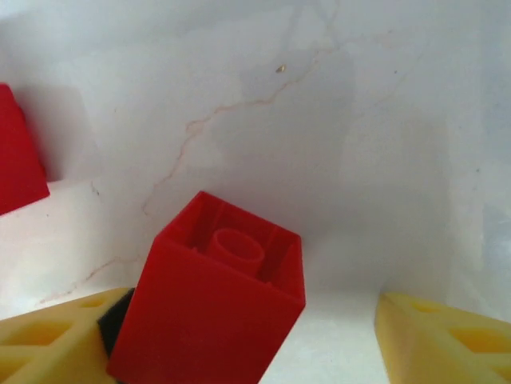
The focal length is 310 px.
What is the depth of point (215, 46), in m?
0.077
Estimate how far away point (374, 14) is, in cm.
7.1
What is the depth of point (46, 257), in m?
0.100
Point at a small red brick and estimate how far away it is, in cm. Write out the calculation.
Position in the image: (211, 307)
Opposite edges: (141, 277), (284, 339)
Size in the image = √((284 - 141)² + (339 - 277)²) = 156 px
Actual size ≈ 3.1 cm
Distance = focal length × actual size / size in the image = 310 × 3.1 / 156 = 6.2 cm
